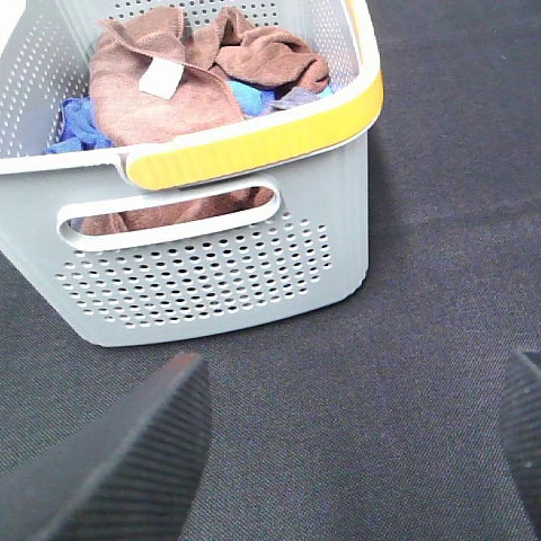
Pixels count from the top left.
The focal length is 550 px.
[INFO] the blue cloth at pixel 79,135 axial distance ahead of gripper: 37.9 cm.
[INFO] required lateral move for the basket at pixel 280,259: Left.
[INFO] the blue cloth at pixel 79,135 sideways correction: 22.7 cm left.
[INFO] remaining stroke from the jaw tips to the basket at pixel 280,259: 24.4 cm.
